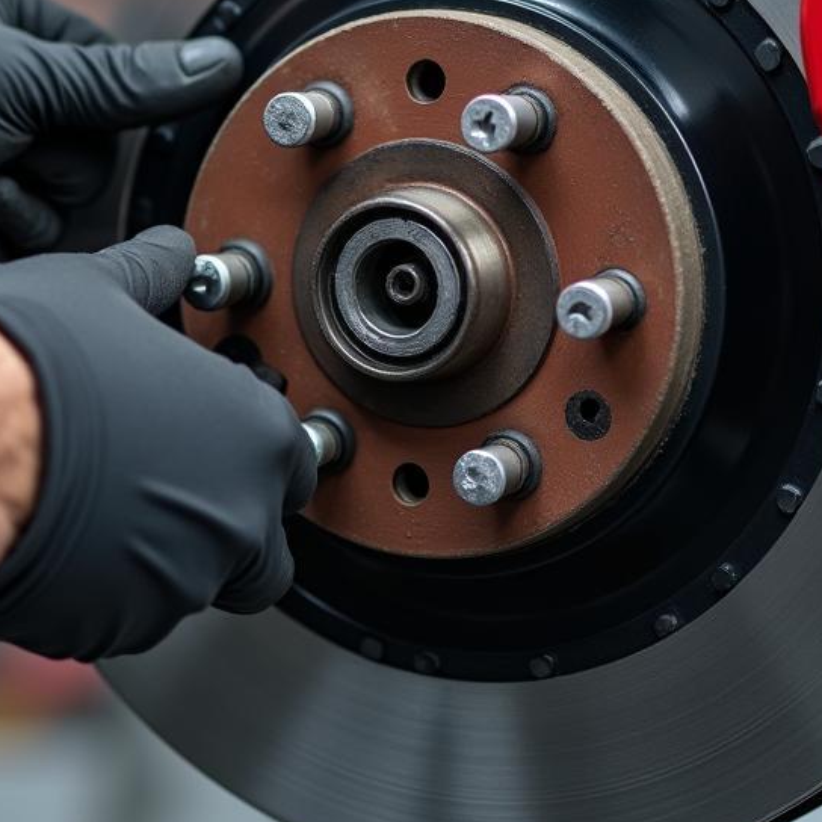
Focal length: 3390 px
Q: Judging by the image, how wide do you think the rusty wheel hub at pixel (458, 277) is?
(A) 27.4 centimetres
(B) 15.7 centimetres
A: (B) 15.7 centimetres
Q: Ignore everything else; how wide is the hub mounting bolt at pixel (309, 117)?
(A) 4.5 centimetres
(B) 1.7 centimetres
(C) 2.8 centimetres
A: (B) 1.7 centimetres
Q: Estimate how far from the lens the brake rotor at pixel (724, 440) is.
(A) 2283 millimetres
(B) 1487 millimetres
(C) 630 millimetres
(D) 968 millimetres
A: (D) 968 millimetres
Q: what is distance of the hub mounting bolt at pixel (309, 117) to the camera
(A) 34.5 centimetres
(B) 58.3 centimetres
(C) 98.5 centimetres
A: (C) 98.5 centimetres
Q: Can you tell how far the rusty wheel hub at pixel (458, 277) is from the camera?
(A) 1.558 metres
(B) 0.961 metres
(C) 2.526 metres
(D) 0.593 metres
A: (B) 0.961 metres
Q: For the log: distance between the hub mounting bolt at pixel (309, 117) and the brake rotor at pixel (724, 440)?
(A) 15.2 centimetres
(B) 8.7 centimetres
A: (A) 15.2 centimetres
